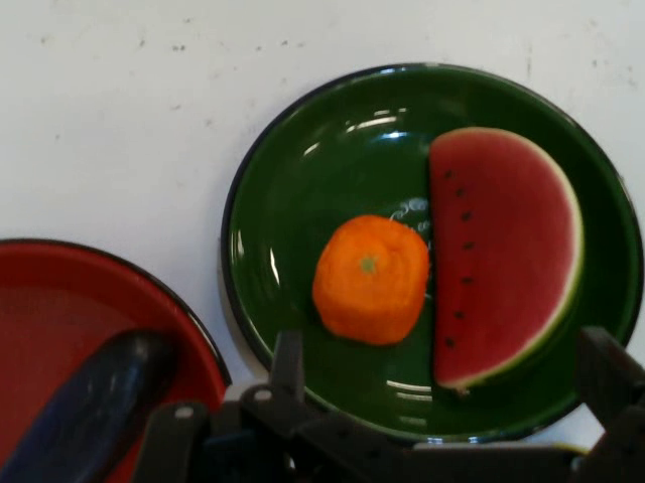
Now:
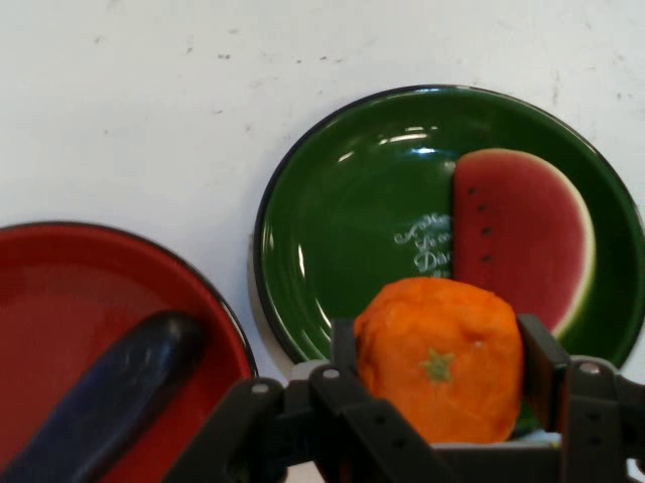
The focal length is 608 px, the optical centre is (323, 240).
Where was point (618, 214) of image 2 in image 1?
[603, 189]
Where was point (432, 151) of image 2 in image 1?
[405, 134]
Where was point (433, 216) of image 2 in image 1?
[411, 204]
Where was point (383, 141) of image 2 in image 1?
[351, 128]
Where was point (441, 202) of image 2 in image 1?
[418, 189]
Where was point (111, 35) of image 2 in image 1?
[54, 34]
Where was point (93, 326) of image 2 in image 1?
[54, 350]
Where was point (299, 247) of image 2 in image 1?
[271, 248]
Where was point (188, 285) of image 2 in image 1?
[153, 299]
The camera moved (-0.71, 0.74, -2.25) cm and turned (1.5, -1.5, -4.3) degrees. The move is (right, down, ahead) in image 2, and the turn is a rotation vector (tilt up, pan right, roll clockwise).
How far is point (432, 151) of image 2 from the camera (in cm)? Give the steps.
Match in image 1: (405, 134)
Lens distortion: small
Corrected for the turn = (405, 134) rotated by (-1.5, 1.5, 4.3) degrees = (428, 157)
Shift in y = 157 - 151 = 6 px, too small to triangulate
Depth ~ 40.7 cm
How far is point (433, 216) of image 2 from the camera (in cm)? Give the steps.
Match in image 1: (411, 204)
Lens distortion: small
Corrected for the turn = (411, 204) rotated by (-1.5, 1.5, 4.3) degrees = (429, 227)
Shift in y = 227 - 216 = 11 px
Pixels from centre = 227 - 240 = -13 px
Depth = (focal length * move down - pixels from centre * move ahead) / shift = (608 * 0.74 - (-13) * (-2.25)) / 11 = (449.92 - 29.25) / 11 = 420.67 / 11 = 38.2 cm
